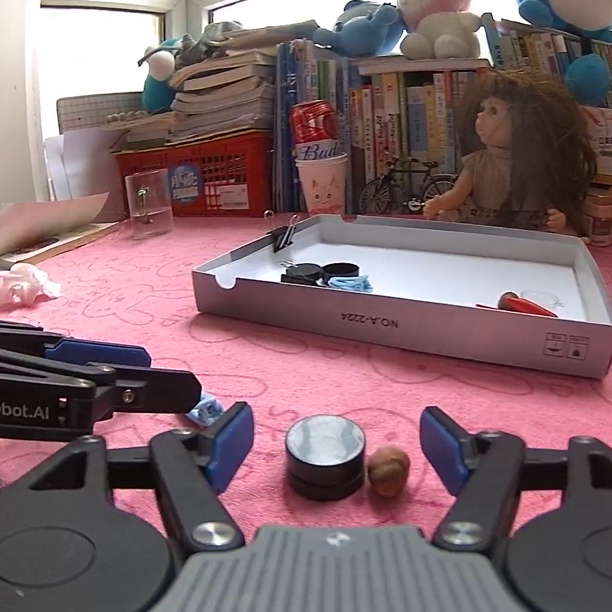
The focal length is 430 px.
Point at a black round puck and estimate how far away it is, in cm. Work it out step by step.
Location: (324, 446)
Edges: (286, 458), (364, 458)
Apparent span = 364 - 286 = 78 px
Actual span ~ 3.0 cm
Depth = focal length * actual span / apparent span = 430 * 3.0 / 78 = 16.5 cm
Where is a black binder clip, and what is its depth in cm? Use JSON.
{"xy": [282, 234], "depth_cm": 42.2}
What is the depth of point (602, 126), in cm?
46.7
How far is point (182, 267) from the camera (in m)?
0.447
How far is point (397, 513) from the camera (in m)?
0.150
